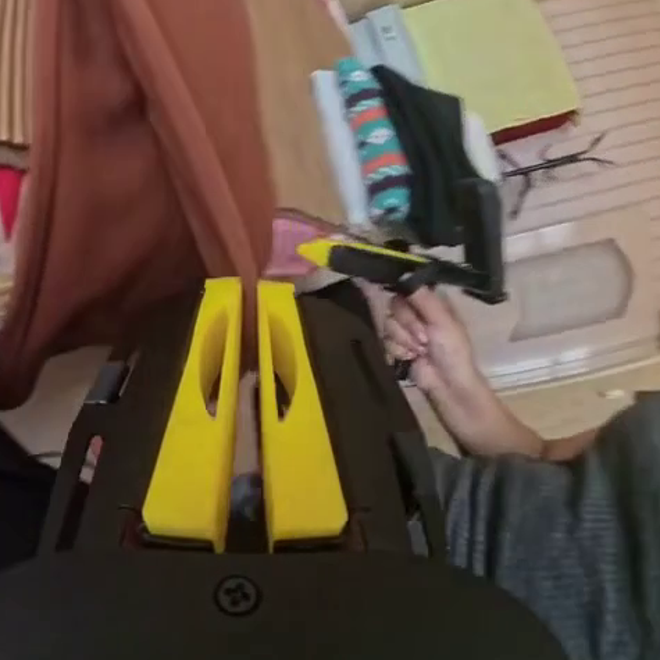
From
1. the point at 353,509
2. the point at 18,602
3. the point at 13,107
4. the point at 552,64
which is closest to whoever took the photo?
the point at 18,602

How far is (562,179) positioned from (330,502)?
3536 millimetres

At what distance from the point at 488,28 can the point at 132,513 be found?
3479 mm

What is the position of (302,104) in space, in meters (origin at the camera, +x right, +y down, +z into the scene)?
(-0.046, -0.483, 0.759)

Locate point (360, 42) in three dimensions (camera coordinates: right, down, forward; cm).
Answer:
(32.4, -217.4, 252.4)

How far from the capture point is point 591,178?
8.848ft

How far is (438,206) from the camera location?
2.913 ft

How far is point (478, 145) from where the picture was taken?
3.871ft

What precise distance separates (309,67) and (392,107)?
0.781 ft

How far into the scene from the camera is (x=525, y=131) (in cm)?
267.5

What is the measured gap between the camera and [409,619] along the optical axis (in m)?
0.05

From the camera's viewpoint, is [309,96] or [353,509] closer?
[353,509]

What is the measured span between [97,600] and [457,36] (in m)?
3.46

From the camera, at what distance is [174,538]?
0.199 feet

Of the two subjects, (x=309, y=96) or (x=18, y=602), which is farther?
(x=309, y=96)

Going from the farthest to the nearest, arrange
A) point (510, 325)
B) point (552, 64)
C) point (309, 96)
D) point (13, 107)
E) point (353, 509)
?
point (510, 325)
point (552, 64)
point (309, 96)
point (13, 107)
point (353, 509)

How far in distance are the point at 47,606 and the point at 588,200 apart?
11.950 feet

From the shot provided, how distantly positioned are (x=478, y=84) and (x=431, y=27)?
59.0 cm

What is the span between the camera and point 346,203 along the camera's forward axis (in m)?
0.93

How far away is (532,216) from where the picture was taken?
9.760 feet

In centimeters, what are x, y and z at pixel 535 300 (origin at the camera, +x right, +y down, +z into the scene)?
(178.9, -21.7, 319.5)

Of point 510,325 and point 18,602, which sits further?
point 510,325

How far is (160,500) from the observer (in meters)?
0.06
